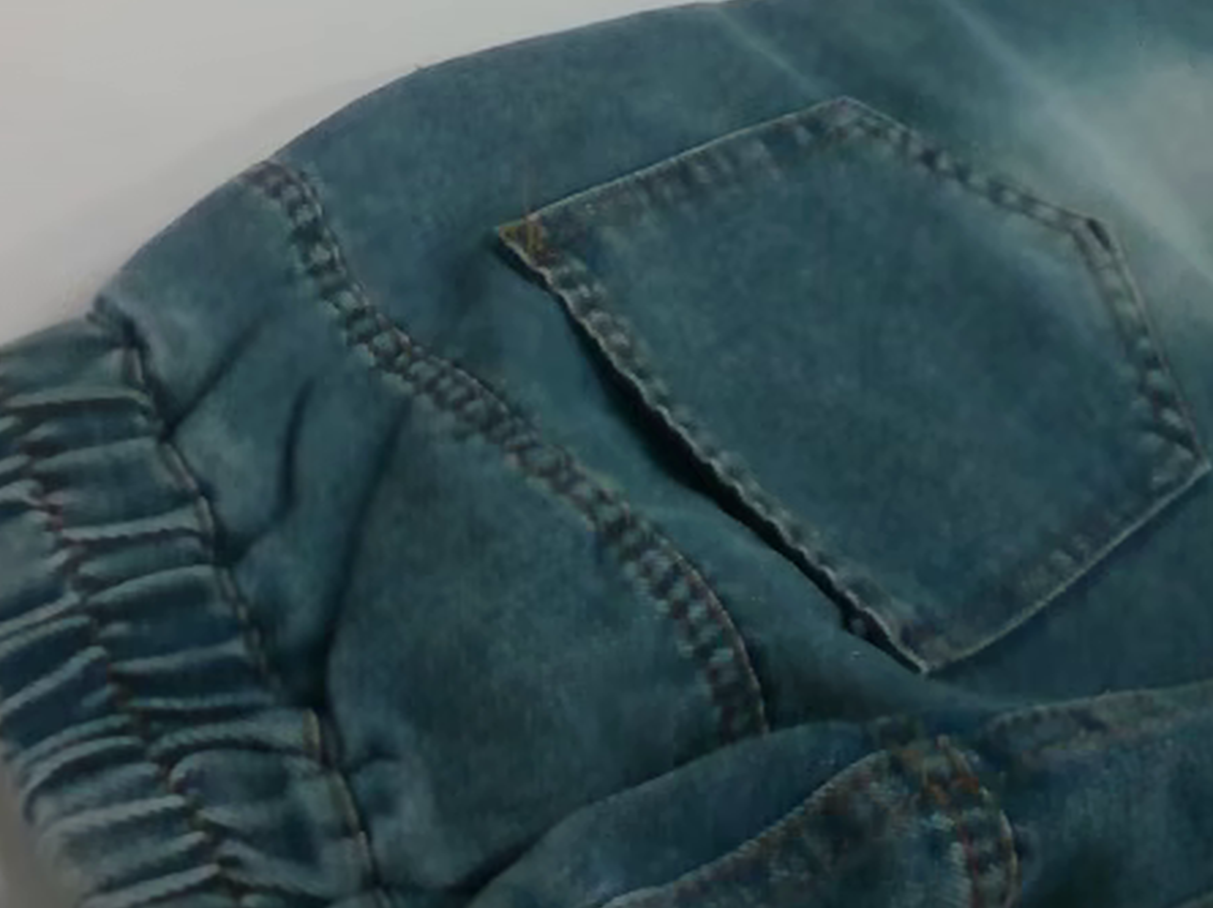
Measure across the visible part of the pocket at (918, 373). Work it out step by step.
Real span ≈ 13.4 cm
Edges: (725, 138), (1082, 572)
Apparent span = √((1082 - 725)² + (572 - 138)²) = 562 px
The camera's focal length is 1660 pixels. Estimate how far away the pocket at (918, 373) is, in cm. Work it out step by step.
Depth = focal length · real span / apparent span = 1660 · 13.4 / 562 = 39.6 cm
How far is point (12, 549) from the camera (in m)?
0.28
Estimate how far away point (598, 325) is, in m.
0.35
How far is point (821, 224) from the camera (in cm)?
40.2
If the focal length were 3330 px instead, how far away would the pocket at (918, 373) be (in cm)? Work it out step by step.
Depth = focal length · real span / apparent span = 3330 · 13.4 / 562 = 79.4 cm
